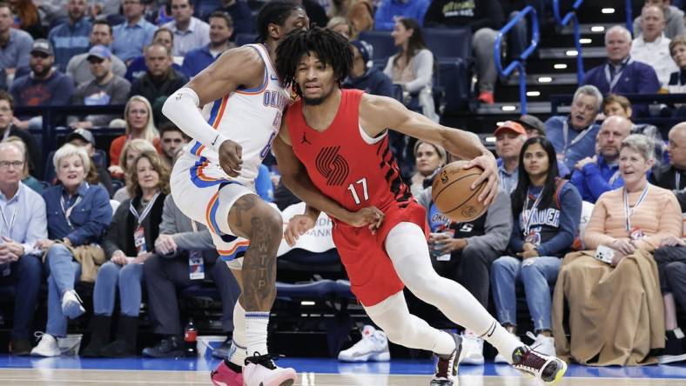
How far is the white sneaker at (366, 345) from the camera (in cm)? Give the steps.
Edge pixels: (337, 356), (390, 356)
Actual size parallel to the image plane ≈ 35.4 cm
Size in pixels = 390 − 337 = 53 px
Focal length ≈ 2080 px
Distance = focal length × actual size ÷ size in pixels = 2080 × 35.4 ÷ 53 = 1389.3 cm
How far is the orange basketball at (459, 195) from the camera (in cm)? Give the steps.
Edge pixels: (459, 160), (459, 222)
Actual size parallel to the image plane ≈ 26.9 cm
Size in pixels = 222 − 160 = 62 px
Distance = focal length × actual size ÷ size in pixels = 2080 × 26.9 ÷ 62 = 902.5 cm
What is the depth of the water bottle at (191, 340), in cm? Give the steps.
Edge pixels: (190, 319), (190, 356)
Actual size parallel to the image plane ≈ 26.7 cm
Size in pixels = 356 − 319 = 37 px
Distance = focal length × actual size ÷ size in pixels = 2080 × 26.7 ÷ 37 = 1501.0 cm
